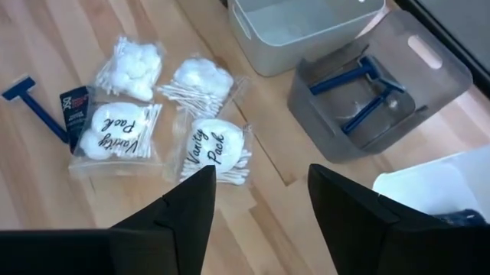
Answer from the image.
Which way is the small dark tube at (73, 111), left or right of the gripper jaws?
left
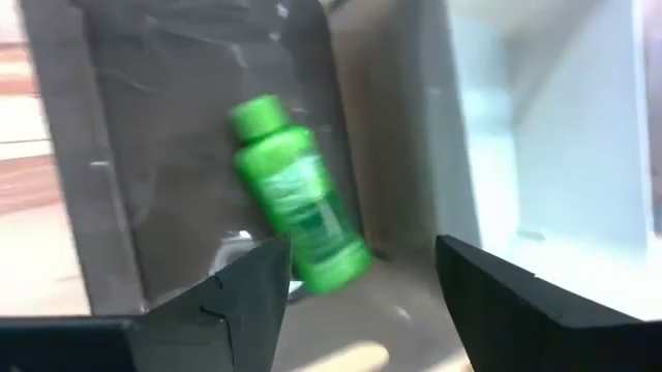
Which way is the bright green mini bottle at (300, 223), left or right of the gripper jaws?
left
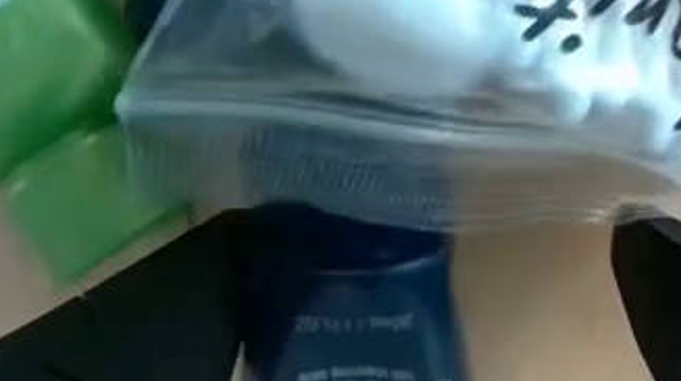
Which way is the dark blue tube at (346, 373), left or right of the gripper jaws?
left
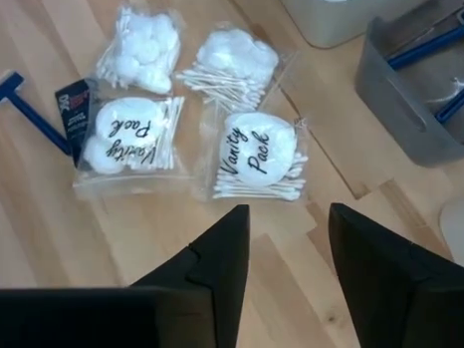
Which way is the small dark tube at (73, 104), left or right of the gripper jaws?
left
